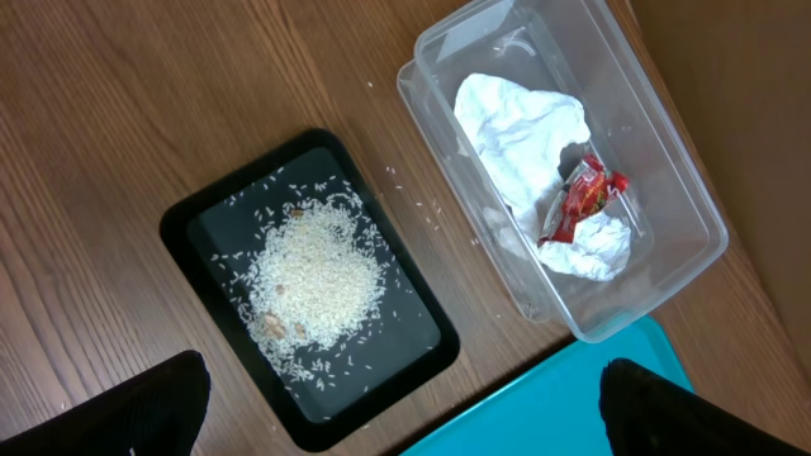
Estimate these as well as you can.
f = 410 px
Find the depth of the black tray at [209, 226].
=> 40.8 cm
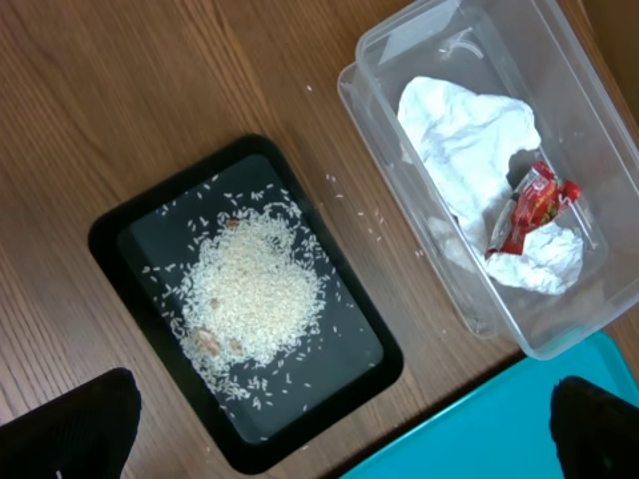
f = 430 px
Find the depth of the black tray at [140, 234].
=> 40.8 cm
